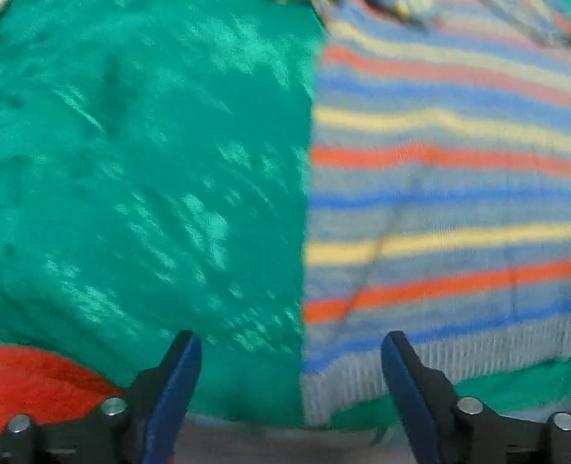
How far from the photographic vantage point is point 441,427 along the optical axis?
67mm

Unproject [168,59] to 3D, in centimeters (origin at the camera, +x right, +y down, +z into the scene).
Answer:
(-8.9, -13.3, 23.0)

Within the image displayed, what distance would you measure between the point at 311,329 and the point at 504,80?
10.46 inches

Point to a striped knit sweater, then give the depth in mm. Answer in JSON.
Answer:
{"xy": [472, 189], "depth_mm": 191}

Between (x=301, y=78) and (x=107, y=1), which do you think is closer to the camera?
(x=301, y=78)

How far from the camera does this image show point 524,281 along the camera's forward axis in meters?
0.17

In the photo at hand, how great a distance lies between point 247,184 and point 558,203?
217 millimetres

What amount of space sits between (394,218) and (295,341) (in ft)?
0.28

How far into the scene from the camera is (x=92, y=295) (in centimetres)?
18.0

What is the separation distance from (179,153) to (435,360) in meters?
0.19

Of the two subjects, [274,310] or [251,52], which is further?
[251,52]

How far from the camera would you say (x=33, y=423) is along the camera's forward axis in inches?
2.42

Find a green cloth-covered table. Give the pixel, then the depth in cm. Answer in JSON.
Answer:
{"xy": [97, 155], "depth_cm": 19.9}

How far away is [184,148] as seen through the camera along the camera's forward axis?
19.9 cm

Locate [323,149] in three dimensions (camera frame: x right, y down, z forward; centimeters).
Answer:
(2.2, -4.9, 20.0)

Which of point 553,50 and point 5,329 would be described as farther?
point 553,50

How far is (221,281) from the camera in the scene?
179 millimetres

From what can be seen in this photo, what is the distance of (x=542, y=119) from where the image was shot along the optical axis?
222 mm

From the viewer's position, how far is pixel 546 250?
0.582 feet
